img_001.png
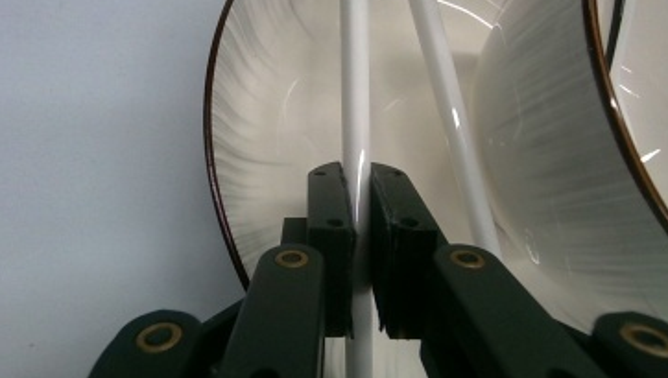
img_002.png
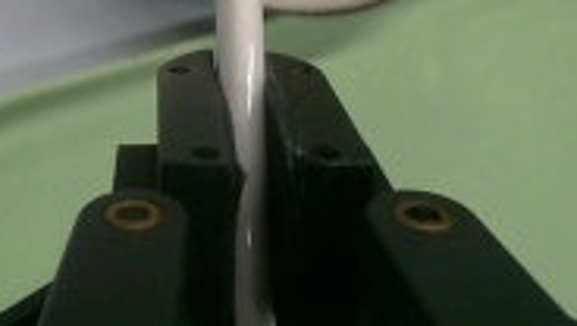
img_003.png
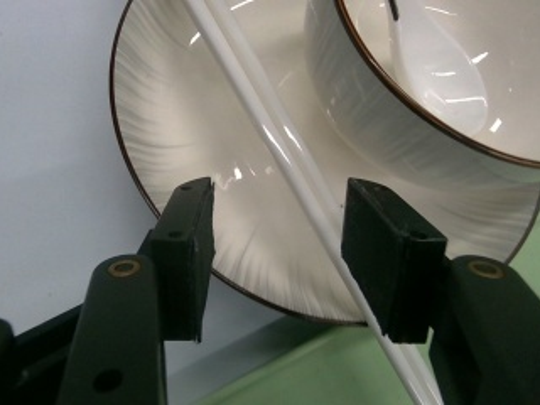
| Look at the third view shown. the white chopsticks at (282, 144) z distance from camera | 15.7 cm. |
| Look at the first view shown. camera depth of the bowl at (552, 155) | 8.7 cm. |
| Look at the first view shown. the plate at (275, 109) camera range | 12.0 cm. |
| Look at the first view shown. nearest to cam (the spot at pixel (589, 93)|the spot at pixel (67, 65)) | The spot at pixel (589, 93). |
